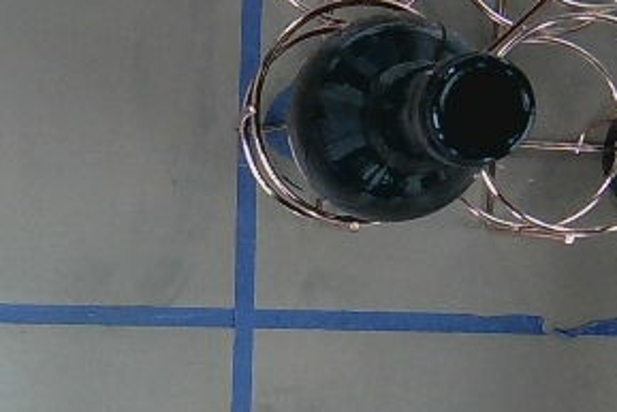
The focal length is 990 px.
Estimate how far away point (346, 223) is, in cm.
47.5
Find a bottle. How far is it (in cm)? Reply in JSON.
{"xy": [398, 112], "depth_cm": 27.6}
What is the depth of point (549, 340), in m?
0.51
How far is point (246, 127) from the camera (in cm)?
48.6
